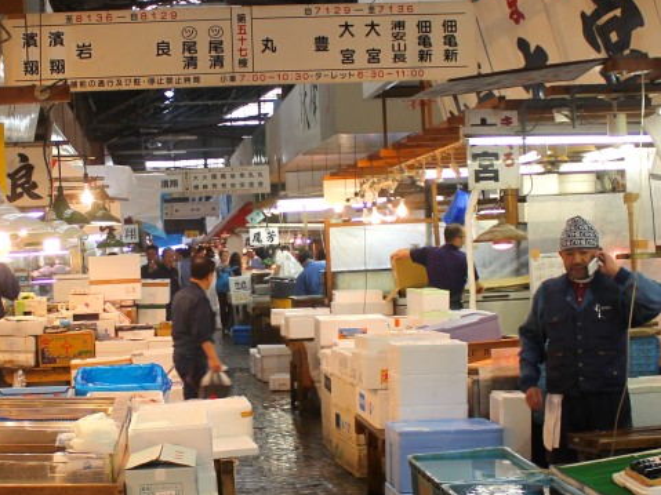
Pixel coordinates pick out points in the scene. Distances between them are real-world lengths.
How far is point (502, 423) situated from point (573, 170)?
5191 mm

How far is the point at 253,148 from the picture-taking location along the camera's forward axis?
101 ft

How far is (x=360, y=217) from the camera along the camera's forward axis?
17.8m

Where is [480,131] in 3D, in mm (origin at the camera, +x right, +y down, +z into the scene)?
(1322, -1032, 8530)

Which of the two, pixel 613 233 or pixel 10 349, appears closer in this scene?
pixel 10 349

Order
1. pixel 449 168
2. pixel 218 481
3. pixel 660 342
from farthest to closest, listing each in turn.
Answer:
1. pixel 449 168
2. pixel 660 342
3. pixel 218 481

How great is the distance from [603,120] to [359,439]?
4.49m

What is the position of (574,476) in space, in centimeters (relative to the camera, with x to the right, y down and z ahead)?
(125, 119, 492)

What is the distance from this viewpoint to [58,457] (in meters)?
3.89

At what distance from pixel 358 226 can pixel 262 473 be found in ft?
24.8

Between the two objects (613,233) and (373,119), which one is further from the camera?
(373,119)

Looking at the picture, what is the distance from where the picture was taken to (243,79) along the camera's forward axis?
7450 millimetres

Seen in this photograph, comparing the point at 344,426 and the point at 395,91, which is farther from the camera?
the point at 395,91

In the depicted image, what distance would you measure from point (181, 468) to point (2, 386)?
6.68m

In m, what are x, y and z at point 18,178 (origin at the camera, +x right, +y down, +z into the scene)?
(-3.63, -0.81, 10.44)

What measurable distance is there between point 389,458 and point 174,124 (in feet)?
92.4

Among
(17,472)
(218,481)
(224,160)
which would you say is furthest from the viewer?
(224,160)

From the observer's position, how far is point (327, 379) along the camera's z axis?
1015 cm

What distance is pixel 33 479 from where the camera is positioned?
378 centimetres

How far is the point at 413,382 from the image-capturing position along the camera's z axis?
22.9 ft

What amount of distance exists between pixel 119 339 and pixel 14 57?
4187 mm

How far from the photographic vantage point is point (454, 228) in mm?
12654

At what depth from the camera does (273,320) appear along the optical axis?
48.7 ft
